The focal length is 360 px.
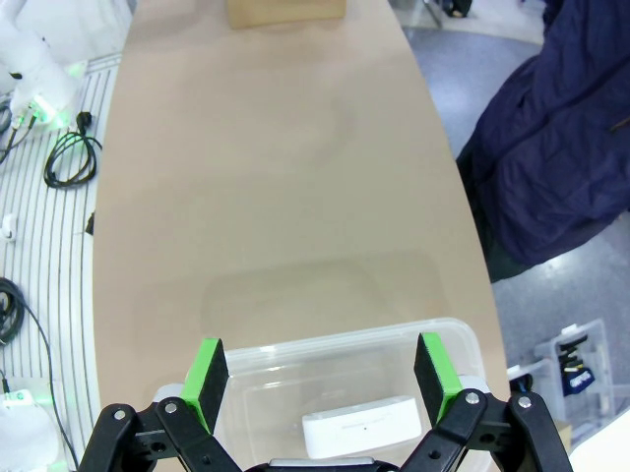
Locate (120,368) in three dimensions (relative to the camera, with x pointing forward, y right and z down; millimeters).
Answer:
(438, -275, 178)

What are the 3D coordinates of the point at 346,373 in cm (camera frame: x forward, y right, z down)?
(45.6, 4.2, 17.3)

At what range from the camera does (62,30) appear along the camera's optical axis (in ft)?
4.470

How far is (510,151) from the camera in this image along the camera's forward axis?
0.567m

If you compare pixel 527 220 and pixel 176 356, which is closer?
pixel 176 356

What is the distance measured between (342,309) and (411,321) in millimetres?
99

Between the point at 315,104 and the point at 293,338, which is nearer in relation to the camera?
the point at 293,338

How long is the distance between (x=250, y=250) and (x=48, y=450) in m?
0.571

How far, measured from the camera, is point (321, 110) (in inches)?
22.68

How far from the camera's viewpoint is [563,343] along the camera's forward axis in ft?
4.108

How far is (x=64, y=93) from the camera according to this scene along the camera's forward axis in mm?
698

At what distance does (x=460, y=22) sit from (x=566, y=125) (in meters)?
2.139

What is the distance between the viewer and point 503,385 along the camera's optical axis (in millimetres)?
451

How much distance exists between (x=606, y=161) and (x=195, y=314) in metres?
0.621

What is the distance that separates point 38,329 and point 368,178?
70.4cm

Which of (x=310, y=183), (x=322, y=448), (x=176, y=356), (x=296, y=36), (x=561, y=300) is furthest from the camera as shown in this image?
(x=561, y=300)

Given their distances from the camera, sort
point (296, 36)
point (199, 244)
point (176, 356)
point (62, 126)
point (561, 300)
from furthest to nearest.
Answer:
point (561, 300)
point (62, 126)
point (296, 36)
point (199, 244)
point (176, 356)

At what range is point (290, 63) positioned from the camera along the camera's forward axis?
23.93 inches

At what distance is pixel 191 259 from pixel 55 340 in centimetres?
38.9

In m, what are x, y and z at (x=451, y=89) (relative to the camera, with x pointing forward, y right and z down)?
(1.768, 0.754, -0.847)

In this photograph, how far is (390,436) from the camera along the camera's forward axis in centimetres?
36.0

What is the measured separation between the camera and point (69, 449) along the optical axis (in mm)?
497

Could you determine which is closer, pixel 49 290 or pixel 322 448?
pixel 322 448
